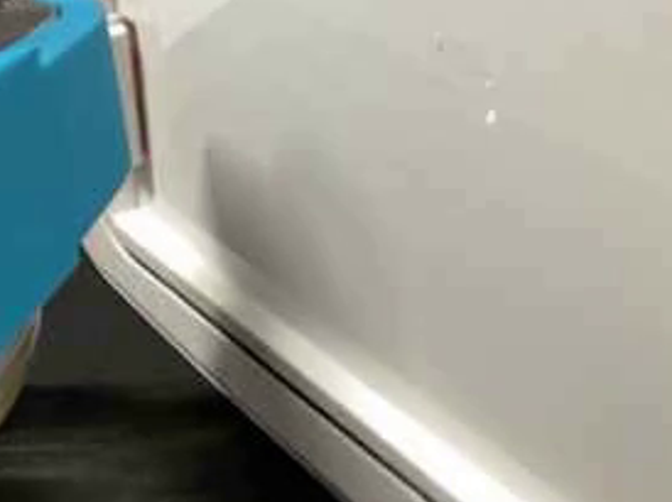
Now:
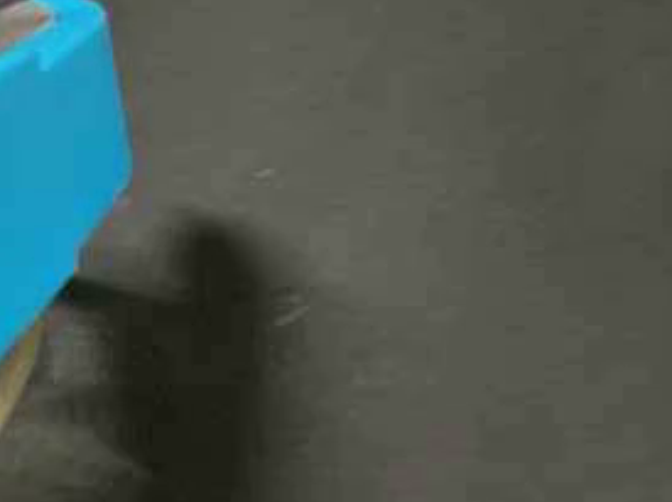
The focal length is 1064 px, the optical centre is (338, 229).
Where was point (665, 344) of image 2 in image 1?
out of view
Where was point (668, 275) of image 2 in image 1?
out of view
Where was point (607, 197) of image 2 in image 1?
out of view
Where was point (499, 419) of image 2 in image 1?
out of view
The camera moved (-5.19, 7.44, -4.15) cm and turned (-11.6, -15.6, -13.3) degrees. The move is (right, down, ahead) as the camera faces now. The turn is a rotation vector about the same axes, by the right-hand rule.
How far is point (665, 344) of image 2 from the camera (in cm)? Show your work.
Match in image 1: out of view, so can't triangulate
Depth ≈ 20.8 cm
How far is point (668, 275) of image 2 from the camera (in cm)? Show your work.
Match in image 1: out of view, so can't triangulate
Depth ≈ 21.9 cm
